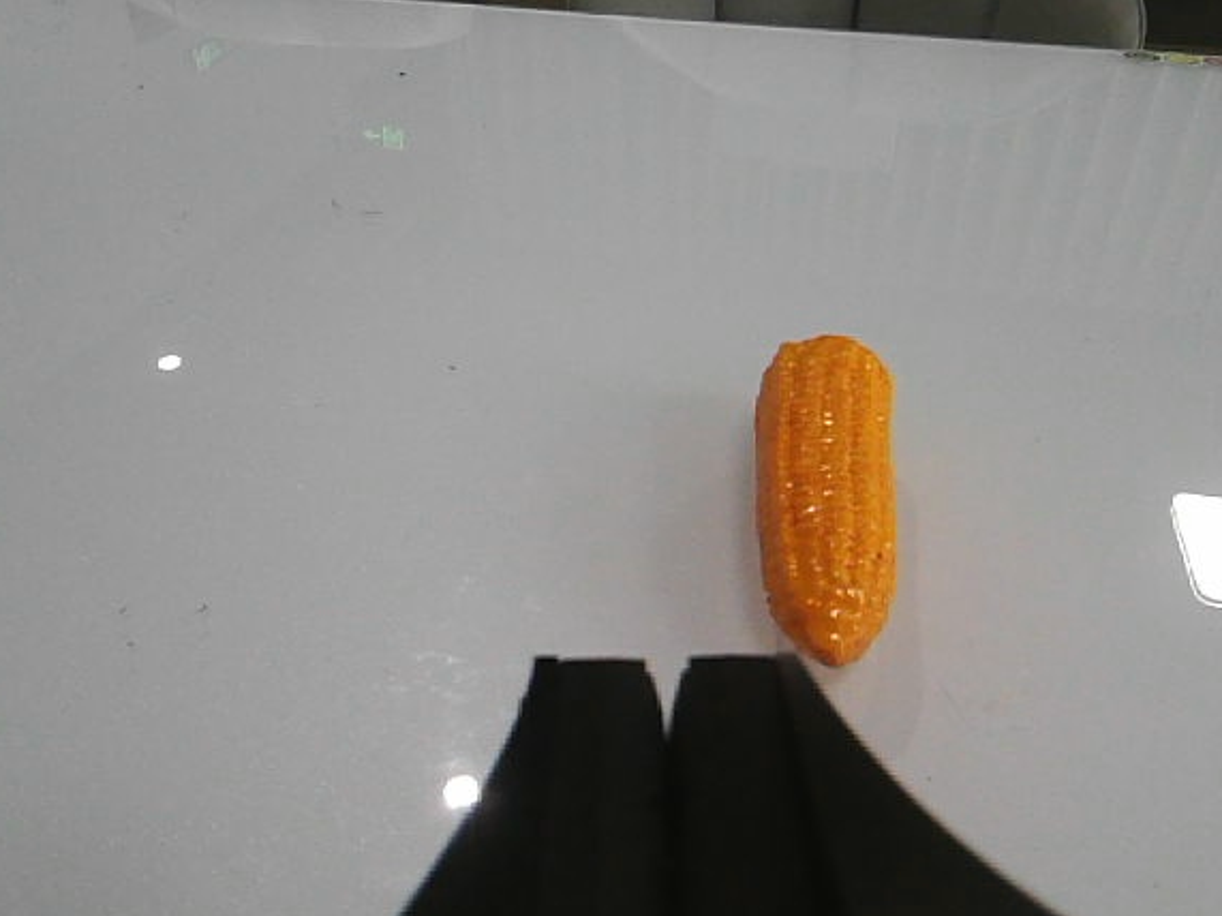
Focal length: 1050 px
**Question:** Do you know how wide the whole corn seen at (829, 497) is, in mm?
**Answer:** 41 millimetres

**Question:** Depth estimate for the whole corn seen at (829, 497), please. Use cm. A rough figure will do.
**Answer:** 31 centimetres

